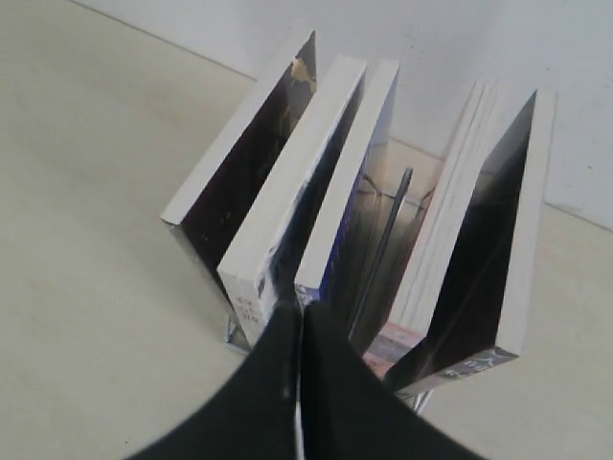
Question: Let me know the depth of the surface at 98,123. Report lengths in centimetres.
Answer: 50.6 cm

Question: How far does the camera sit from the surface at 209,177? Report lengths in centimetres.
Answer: 23.3 cm

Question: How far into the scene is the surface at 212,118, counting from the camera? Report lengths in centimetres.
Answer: 50.8 cm

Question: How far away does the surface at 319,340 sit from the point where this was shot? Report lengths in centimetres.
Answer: 9.5 cm

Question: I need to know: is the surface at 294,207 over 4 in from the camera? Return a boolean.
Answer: True

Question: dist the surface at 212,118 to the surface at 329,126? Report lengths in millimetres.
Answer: 288 mm

